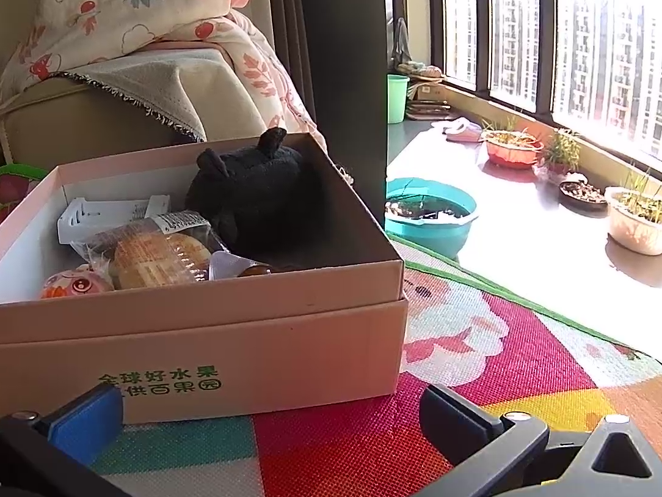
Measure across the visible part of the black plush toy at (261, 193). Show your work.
Physical size ≈ 6.8 cm
Edge pixels: (221, 155), (301, 231)
Size in pixels = √((301 - 221)² + (231 - 155)²) = 110 px
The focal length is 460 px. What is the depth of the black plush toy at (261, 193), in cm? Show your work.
Distance = focal length × physical size / size in pixels = 460 × 6.8 / 110 = 28.4 cm
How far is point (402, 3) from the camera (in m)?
2.996
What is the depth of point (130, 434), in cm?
18.4
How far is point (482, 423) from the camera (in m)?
0.090
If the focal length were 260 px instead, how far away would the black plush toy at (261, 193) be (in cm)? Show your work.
Distance = focal length × physical size / size in pixels = 260 × 6.8 / 110 = 16.1 cm
